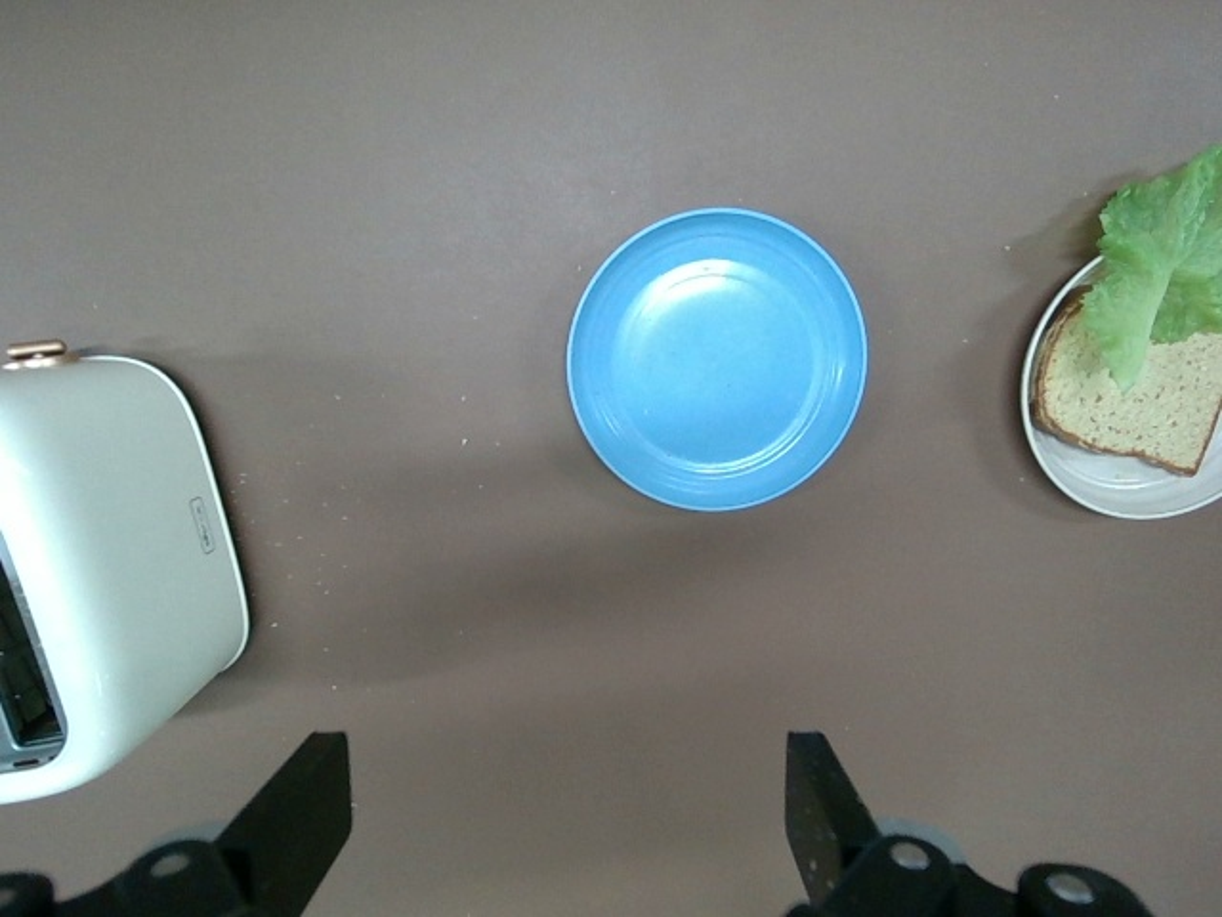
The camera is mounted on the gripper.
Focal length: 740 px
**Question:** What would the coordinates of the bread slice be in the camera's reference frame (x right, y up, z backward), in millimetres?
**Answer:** (376, 31, -508)

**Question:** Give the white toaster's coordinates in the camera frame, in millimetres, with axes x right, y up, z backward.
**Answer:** (-265, -81, -395)

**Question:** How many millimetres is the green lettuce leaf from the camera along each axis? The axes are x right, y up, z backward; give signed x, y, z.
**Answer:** (346, 139, -467)

